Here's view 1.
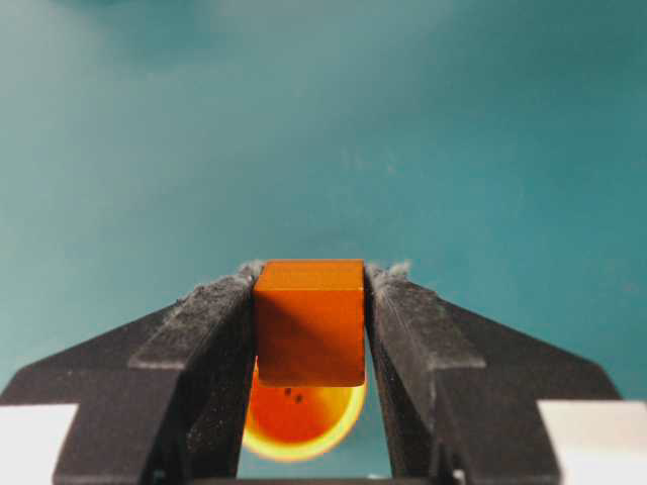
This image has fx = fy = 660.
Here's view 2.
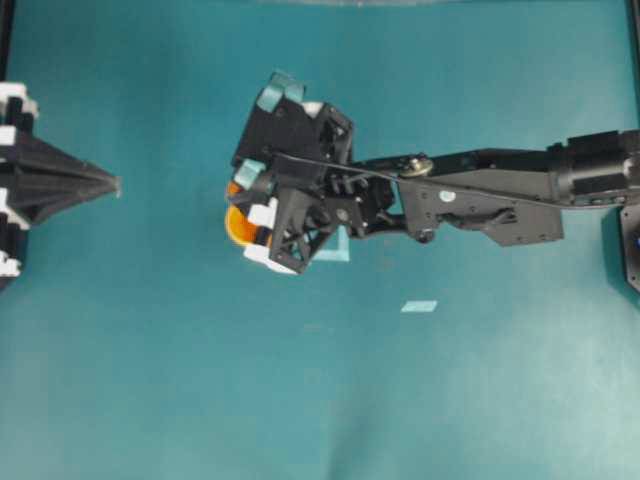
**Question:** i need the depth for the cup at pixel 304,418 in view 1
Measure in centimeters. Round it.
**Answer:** It's 29 centimetres away.

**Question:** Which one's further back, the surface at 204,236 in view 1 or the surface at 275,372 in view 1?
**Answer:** Looks like the surface at 204,236 in view 1.

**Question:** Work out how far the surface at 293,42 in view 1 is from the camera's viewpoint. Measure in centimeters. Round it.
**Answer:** I'd estimate 37 centimetres.

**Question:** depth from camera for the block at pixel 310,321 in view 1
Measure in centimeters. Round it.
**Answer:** Its depth is about 15 centimetres.

